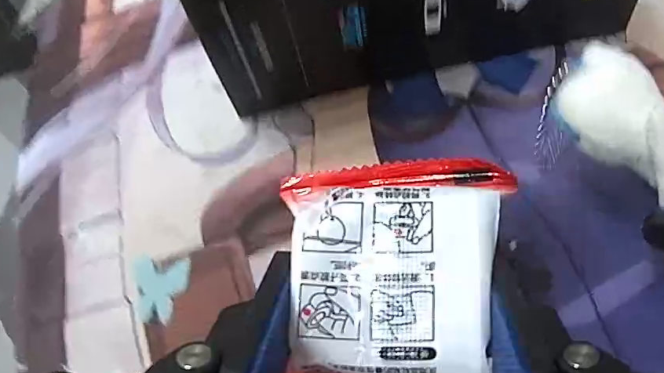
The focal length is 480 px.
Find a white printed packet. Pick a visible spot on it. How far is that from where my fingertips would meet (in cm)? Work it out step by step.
Where the fingertips would meet: at (388, 265), depth ≈ 13.1 cm
White printed packet: at (394, 246), depth ≈ 10.8 cm
Ahead = object depth - fingertip depth = 10.8 - 13.1 = -2.3 cm
Right of the fingertips ≈ 0.1 cm
Down from the fingertips ≈ -1.1 cm
Total distance = sqrt(ahead^2 + right^2 + down^2) = sqrt((-2.3)^2 + 0.1^2 + (-1.1)^2) = 2.6 cm
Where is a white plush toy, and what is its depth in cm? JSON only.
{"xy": [612, 104], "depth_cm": 12.5}
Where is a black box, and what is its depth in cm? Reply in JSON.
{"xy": [298, 23], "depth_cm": 15.3}
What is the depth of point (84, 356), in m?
0.134
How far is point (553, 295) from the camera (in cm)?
14.1
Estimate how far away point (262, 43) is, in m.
0.154
